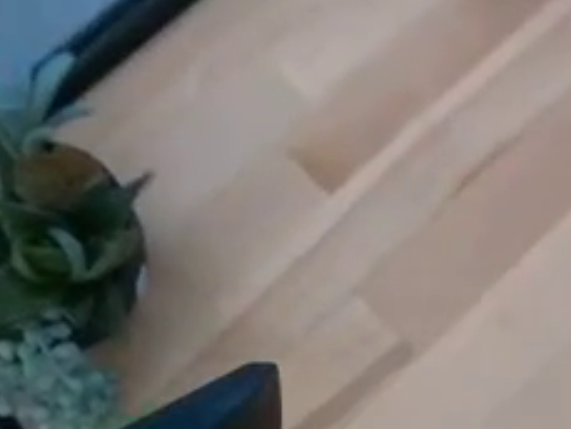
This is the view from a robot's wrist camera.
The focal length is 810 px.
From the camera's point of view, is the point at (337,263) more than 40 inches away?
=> no
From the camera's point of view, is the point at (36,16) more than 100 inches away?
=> no
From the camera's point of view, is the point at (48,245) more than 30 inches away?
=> no
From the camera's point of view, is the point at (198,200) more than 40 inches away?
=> no
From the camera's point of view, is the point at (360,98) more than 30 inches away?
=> no
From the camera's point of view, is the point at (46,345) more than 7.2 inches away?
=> yes
